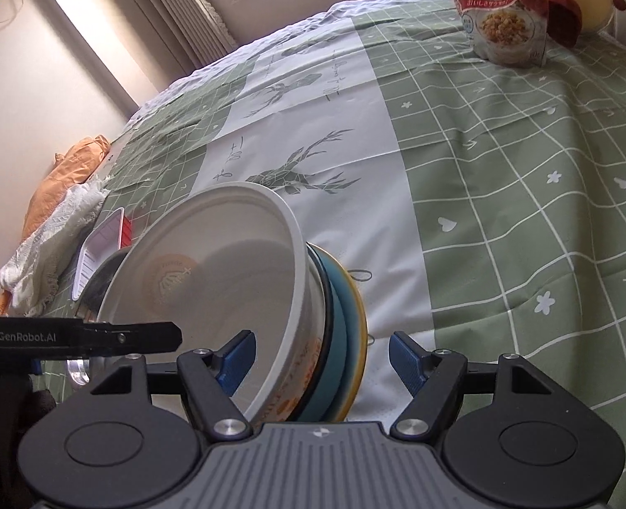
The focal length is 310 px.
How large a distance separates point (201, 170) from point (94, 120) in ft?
4.85

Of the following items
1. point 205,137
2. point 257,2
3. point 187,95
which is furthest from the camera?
point 257,2

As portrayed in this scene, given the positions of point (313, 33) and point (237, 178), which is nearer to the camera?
point (237, 178)

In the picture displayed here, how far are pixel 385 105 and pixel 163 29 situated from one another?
2.33 meters

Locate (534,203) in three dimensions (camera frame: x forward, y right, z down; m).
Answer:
(0.182, 0.161, -0.038)

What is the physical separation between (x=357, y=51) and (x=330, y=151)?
13.81 inches

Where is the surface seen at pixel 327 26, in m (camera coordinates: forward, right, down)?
(0.747, 0.039, -0.687)

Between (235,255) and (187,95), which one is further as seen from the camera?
(187,95)

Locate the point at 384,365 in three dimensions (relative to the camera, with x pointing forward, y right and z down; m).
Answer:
(0.181, 0.044, 0.069)

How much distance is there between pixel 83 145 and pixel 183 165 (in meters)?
1.00

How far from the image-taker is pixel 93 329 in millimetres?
122

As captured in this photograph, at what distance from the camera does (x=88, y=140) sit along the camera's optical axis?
107.3 centimetres

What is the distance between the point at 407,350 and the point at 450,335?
8.3 cm

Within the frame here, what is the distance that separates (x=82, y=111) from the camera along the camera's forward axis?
1.22 metres

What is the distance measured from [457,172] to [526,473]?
0.849 ft

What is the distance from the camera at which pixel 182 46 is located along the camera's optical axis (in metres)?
1.78

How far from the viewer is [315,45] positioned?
65.2 cm

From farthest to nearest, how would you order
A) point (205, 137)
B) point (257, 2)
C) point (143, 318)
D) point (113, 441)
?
point (257, 2) > point (205, 137) > point (143, 318) > point (113, 441)

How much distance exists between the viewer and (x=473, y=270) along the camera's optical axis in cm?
19.1

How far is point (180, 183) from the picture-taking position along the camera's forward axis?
0.48 meters

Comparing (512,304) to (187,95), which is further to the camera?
(187,95)

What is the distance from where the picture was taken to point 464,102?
0.30 m

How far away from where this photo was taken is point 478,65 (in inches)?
13.45
